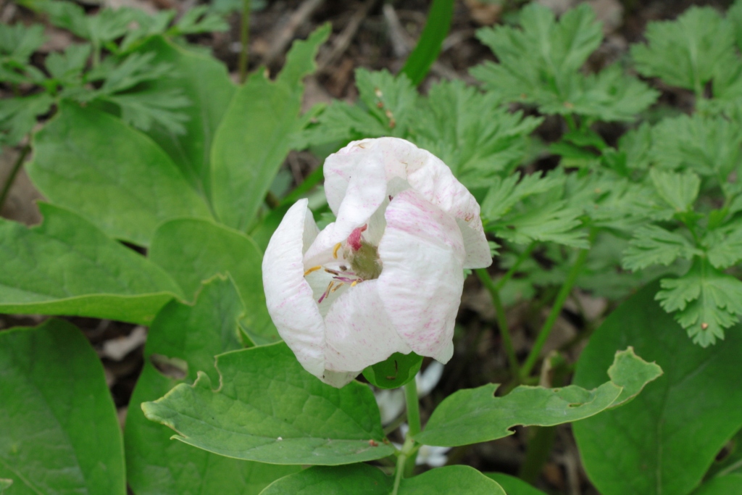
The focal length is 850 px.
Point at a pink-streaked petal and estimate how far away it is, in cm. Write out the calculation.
Location: (294, 290)
Edge pixels: (286, 211), (307, 370)
Span in the image = √((307 − 286)² + (370 − 211)²) = 160 px
Real span ≈ 4.3 cm
Distance = focal length × real span / span in the image = 850 × 4.3 / 160 = 22.8 cm
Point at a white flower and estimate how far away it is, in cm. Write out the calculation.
Location: (374, 261)
Edge pixels: (305, 367), (438, 159)
Span in the image = √((438 − 305)² + (367 − 159)²) = 247 px
Real span ≈ 6.6 cm
Distance = focal length × real span / span in the image = 850 × 6.6 / 247 = 22.7 cm
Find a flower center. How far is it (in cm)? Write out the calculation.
Location: (353, 258)
Edge pixels: (317, 301), (372, 244)
Span in the image = √((372 − 317)² + (301 − 244)²) = 79 px
Real span ≈ 2.3 cm
Distance = focal length × real span / span in the image = 850 × 2.3 / 79 = 24.7 cm
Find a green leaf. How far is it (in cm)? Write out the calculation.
Location: (273, 412)
Edge pixels: (146, 403), (382, 430)
Span in the image = √((382 − 146)² + (430 − 403)²) = 238 px
Real span ≈ 7.4 cm
Distance = focal length × real span / span in the image = 850 × 7.4 / 238 = 26.4 cm
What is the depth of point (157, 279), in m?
0.357
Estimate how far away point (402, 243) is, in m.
0.218
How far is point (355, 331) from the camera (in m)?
0.224
